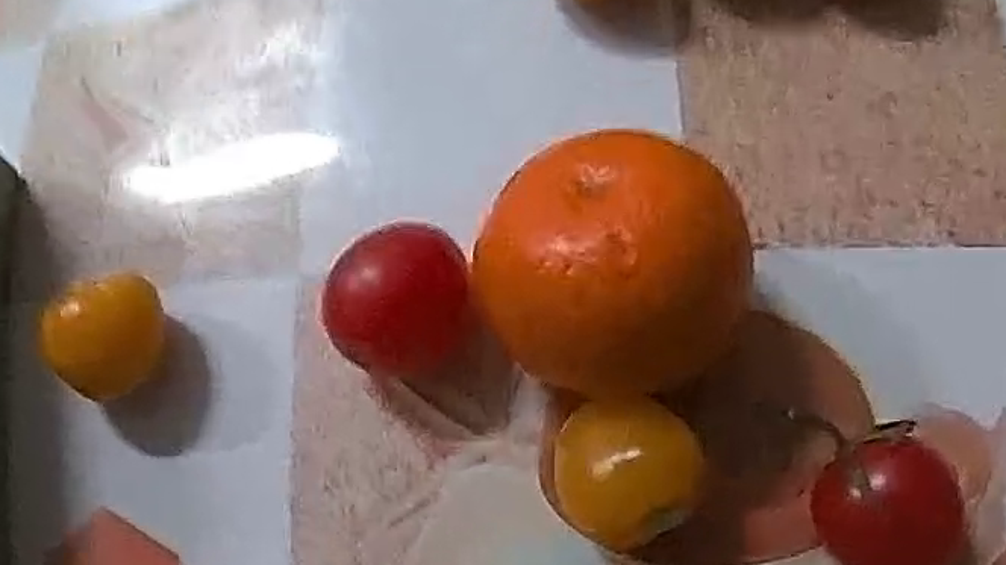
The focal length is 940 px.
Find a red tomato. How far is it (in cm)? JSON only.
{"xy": [399, 288], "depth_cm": 13.0}
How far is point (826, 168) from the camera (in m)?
0.152
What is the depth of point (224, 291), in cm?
14.9
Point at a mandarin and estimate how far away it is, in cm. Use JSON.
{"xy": [609, 261], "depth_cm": 11.5}
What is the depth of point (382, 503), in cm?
14.2
